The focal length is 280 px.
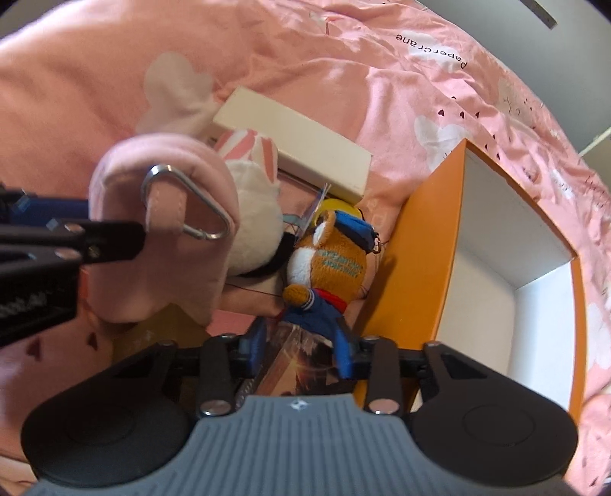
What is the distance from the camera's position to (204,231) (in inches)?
5.09

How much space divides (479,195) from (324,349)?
0.713ft

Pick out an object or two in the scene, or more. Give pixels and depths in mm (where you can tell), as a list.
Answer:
- glossy picture card (294, 366)
- gold card (168, 332): 148 mm
- white rabbit plush (252, 191): 183 mm
- brown bear plush (328, 267): 191 mm
- orange box (412, 267): 202 mm
- pouch (160, 267): 133 mm

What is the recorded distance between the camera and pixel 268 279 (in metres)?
0.227

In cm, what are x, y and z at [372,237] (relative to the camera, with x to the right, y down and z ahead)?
(5.6, -1.4, 22.4)

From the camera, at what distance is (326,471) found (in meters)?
0.039

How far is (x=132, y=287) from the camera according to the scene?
0.130 meters

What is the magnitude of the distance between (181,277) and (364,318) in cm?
15.1

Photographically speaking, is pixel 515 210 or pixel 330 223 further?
pixel 515 210

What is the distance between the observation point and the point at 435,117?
1.111 feet

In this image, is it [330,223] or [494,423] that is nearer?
[494,423]

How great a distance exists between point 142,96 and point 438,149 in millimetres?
340

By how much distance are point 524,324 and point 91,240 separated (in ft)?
1.339

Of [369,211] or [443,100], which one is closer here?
[369,211]

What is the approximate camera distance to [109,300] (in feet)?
0.416

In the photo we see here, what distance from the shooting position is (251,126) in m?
0.228

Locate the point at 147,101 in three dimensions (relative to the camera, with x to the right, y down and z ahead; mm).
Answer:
(-119, -119, 174)

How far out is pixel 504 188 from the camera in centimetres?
22.4
